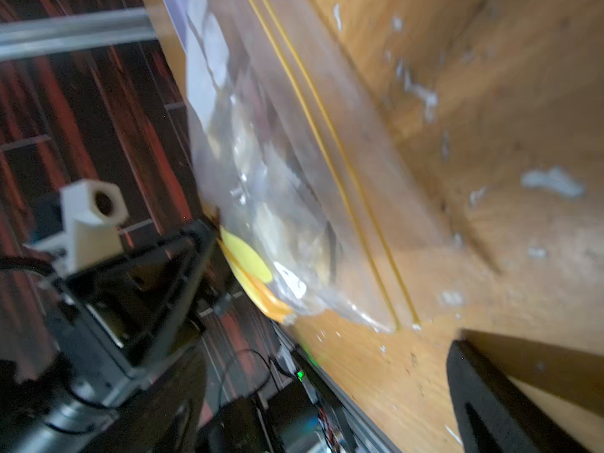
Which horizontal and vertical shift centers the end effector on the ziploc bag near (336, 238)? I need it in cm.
0.5 cm right and 2.1 cm up.
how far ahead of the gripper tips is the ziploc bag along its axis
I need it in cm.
3.7 cm.
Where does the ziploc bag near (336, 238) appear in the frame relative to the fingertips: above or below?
Above.
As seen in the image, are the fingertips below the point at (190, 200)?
Yes.
